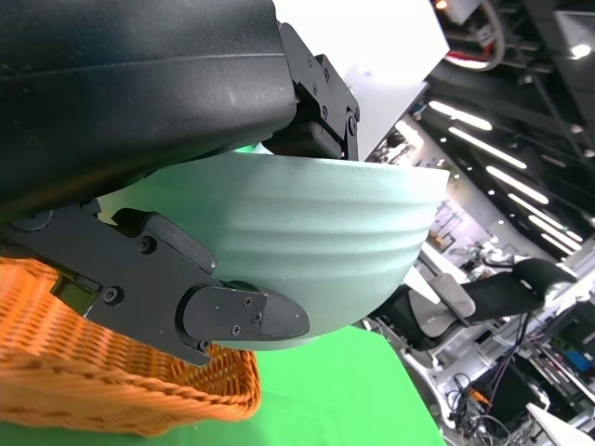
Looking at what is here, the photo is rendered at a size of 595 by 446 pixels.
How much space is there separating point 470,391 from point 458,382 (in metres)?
0.103

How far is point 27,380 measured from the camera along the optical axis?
0.184 metres

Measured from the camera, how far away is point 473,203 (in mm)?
6068

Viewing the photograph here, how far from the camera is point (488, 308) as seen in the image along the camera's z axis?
1.813 m

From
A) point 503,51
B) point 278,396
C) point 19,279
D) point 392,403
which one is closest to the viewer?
point 19,279

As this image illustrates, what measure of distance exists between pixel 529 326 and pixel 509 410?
27.35 inches

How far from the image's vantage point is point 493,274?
7.053 feet

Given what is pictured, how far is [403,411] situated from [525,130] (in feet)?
18.329

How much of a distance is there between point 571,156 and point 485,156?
1.308 metres

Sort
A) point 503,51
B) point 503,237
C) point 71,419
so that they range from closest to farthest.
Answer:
point 71,419 → point 503,51 → point 503,237

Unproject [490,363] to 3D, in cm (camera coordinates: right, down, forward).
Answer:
(119.5, 89.8, 231.3)

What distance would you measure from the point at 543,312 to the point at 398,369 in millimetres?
2031

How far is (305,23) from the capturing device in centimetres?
160.1

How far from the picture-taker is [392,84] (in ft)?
3.969

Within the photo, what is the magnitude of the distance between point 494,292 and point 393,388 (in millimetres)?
1537

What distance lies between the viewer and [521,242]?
19.151ft

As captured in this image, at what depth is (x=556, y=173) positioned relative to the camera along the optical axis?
17.109ft

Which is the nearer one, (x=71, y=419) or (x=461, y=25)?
(x=71, y=419)

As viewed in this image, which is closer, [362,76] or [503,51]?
[362,76]

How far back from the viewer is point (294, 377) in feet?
1.547

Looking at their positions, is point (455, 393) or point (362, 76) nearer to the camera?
point (362, 76)

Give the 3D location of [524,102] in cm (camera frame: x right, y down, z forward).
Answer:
(276.9, -151.7, 451.9)

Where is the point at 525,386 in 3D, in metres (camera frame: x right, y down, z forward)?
(1.519, 1.113, 2.466)
